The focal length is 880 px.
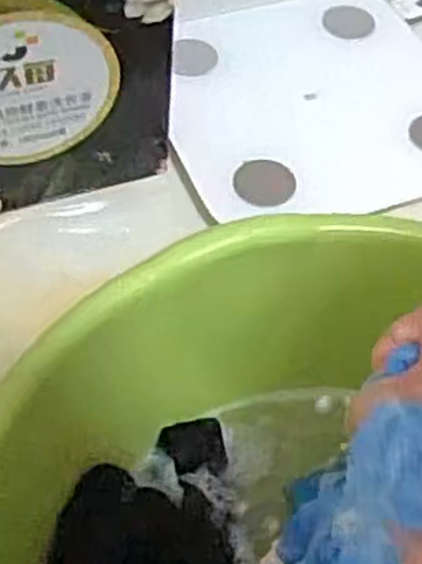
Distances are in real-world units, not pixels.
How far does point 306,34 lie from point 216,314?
426 mm

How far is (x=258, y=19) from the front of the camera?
881 mm

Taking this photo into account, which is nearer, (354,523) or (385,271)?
(354,523)

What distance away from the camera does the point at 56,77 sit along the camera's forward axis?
2.178 ft

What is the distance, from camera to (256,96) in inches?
33.12

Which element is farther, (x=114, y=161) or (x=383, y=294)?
(x=114, y=161)

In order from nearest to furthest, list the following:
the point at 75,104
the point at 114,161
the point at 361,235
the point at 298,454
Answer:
the point at 361,235 → the point at 298,454 → the point at 75,104 → the point at 114,161

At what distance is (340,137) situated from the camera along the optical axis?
0.830 meters

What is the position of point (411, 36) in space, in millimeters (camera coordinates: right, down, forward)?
(214, -262, 911)

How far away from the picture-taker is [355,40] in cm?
89.2

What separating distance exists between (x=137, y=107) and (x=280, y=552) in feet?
1.293

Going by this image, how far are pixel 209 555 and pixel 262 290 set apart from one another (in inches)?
6.75

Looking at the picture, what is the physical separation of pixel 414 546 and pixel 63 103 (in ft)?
1.525

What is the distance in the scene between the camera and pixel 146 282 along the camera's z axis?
53.2cm

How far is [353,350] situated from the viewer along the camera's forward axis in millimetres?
638

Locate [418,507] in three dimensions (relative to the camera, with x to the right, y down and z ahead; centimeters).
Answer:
(7.7, 8.3, 33.7)

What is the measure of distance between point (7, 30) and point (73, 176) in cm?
17.1

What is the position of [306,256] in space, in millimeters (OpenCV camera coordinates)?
(61, -17, 561)

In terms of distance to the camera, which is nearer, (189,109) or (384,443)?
(384,443)

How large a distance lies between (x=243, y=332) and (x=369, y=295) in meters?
0.089

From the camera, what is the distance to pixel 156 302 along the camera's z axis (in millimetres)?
541

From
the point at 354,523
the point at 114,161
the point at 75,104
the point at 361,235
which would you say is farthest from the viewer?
the point at 114,161

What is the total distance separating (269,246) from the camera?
0.550 m
